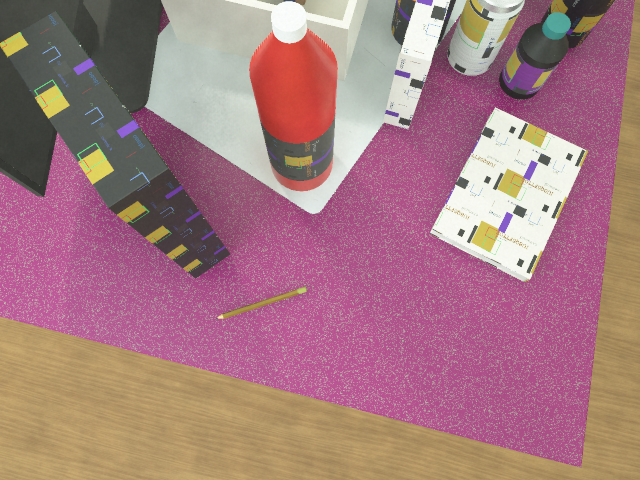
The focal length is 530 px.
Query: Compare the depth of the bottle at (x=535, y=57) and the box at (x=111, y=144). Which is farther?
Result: The bottle.
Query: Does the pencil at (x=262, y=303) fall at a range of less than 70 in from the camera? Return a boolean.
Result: True
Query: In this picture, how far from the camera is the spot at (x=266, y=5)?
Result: 26.7 in.
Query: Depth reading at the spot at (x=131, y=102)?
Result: 30.1 in.
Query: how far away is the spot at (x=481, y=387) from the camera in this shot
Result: 26.5 in.
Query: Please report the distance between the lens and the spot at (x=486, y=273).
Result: 28.0 in.
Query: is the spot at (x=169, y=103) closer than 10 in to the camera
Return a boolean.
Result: False
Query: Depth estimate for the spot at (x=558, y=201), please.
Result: 28.2 in.
